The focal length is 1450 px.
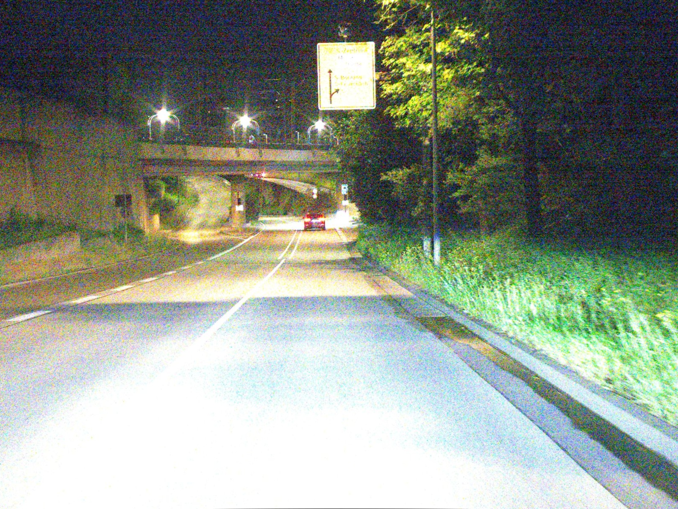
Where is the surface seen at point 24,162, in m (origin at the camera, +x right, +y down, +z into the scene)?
(-12.13, -3.54, 56.03)

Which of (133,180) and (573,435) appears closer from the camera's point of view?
(573,435)

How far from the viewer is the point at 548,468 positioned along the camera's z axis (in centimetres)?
943

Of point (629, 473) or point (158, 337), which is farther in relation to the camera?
point (158, 337)

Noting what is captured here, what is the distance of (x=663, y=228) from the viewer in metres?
23.4

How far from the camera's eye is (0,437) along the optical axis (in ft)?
34.6

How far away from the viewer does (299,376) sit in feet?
49.3

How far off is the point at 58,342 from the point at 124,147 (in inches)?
2284

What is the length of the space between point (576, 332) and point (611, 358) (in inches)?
114

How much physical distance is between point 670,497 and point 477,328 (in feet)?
43.0

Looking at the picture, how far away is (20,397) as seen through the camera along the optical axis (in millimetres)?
13087

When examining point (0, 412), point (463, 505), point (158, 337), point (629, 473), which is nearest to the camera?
point (463, 505)

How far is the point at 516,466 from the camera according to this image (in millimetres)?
9460

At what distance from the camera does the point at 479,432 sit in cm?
1103

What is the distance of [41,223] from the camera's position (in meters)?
50.8

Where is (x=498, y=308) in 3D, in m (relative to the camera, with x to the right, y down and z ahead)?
(2.24, 0.76, 20.44)

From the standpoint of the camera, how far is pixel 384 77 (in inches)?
1761

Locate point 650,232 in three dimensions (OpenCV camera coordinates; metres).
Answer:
(4.77, -0.33, 22.24)

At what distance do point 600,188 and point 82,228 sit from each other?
2852 cm

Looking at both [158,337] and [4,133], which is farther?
[4,133]

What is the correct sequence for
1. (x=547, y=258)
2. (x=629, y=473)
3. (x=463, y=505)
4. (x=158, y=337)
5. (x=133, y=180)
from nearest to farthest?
1. (x=463, y=505)
2. (x=629, y=473)
3. (x=158, y=337)
4. (x=547, y=258)
5. (x=133, y=180)

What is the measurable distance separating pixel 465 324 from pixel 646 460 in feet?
43.3

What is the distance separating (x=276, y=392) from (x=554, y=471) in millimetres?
4718
